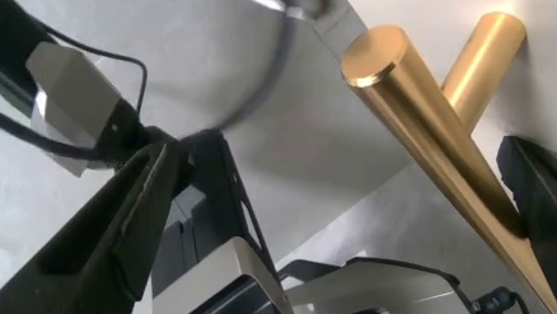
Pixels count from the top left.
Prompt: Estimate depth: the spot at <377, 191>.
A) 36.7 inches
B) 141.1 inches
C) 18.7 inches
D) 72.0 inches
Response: A)

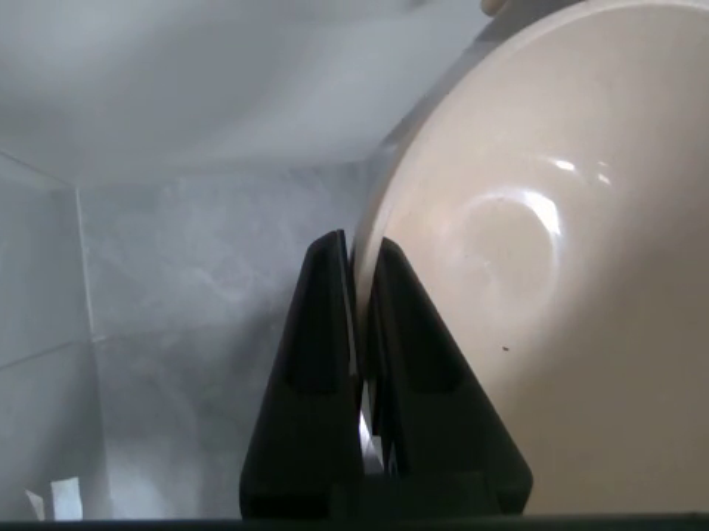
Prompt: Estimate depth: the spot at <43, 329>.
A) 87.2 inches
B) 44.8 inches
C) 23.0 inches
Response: C)

